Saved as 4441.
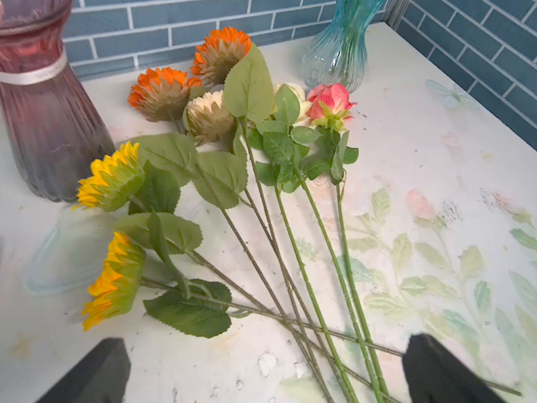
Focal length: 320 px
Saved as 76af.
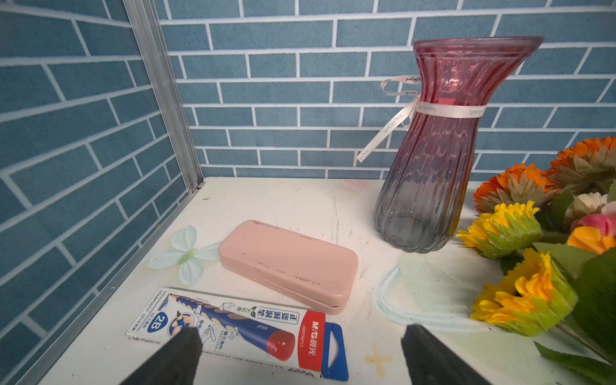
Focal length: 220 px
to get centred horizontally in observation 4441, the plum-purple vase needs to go right.
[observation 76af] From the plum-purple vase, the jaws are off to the left as seen in the photo.
